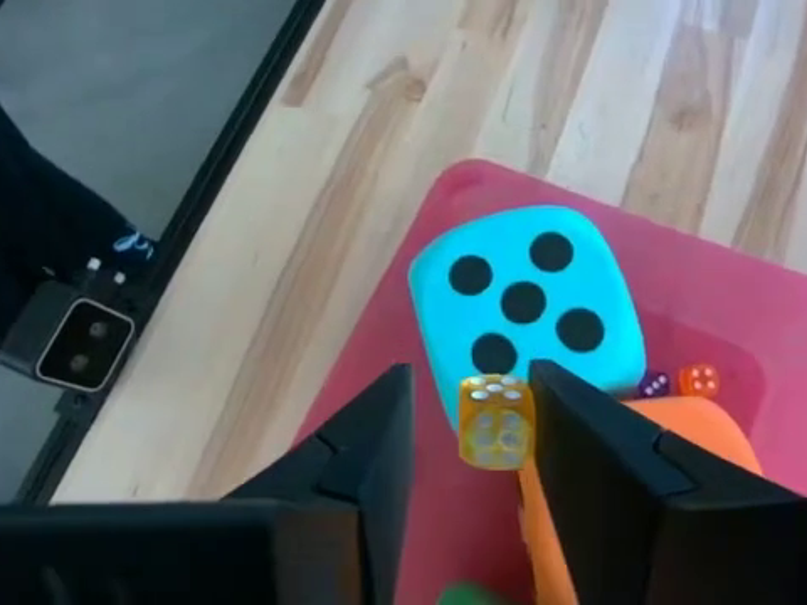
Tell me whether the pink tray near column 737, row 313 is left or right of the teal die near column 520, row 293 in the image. Right.
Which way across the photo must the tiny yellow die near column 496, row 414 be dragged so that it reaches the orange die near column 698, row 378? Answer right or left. Right.
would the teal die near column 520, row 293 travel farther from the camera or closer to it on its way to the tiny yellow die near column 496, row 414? Closer.
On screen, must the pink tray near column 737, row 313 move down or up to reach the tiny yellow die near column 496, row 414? Down.
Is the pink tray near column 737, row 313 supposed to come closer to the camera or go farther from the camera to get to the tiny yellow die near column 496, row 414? Closer.
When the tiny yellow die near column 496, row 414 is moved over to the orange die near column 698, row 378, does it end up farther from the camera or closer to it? Farther.
